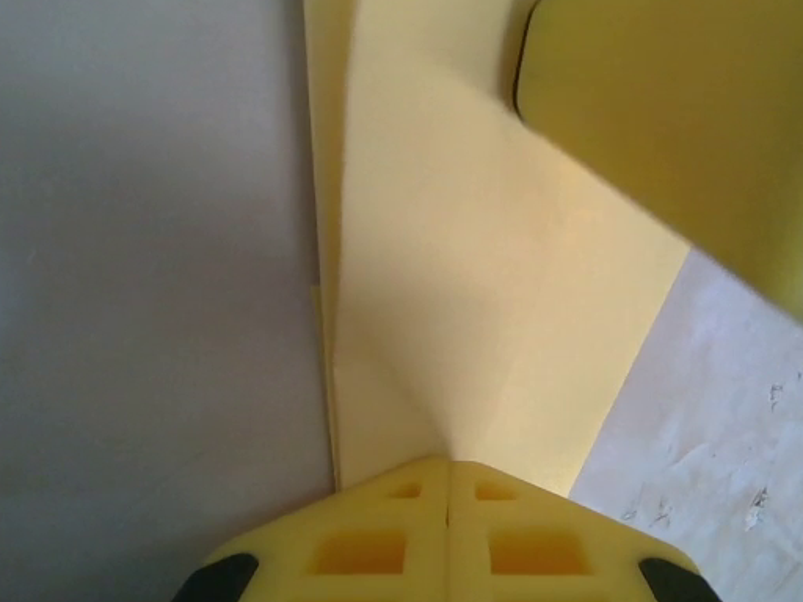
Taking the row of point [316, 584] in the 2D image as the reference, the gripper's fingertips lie above it.
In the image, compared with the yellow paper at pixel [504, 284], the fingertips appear lower.
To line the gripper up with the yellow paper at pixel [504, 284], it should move 0.8 centimeters right and 3.0 centimeters up.
